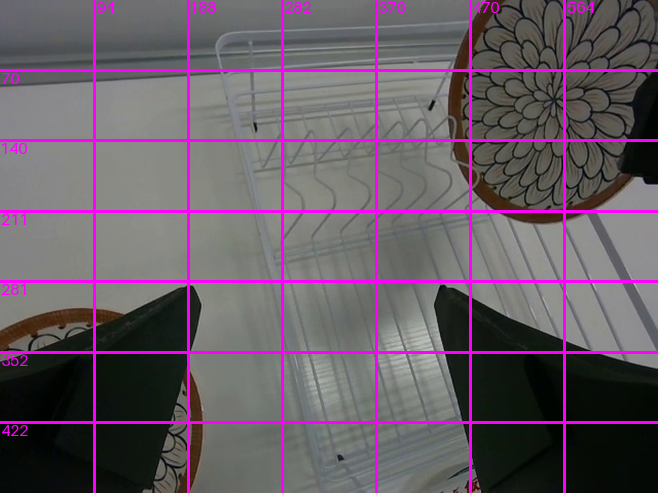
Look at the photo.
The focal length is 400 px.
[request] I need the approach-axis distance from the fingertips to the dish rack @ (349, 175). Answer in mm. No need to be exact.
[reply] 277
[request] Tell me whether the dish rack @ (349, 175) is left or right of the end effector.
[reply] right
